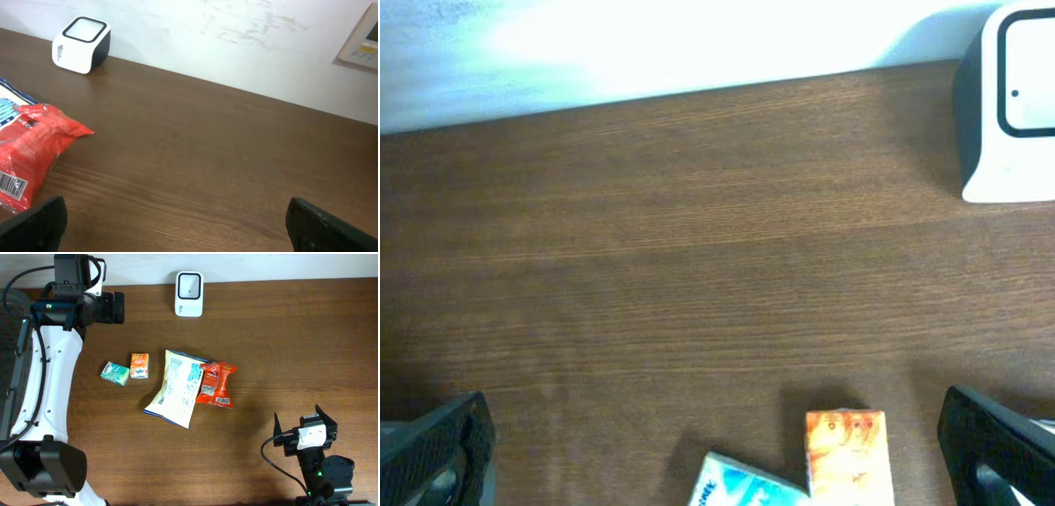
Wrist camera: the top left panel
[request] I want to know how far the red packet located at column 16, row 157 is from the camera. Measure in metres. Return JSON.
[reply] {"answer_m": 0.229}
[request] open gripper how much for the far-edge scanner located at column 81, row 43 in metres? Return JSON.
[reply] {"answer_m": 0.116}
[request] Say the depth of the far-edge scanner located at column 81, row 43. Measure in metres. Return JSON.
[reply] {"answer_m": 0.475}
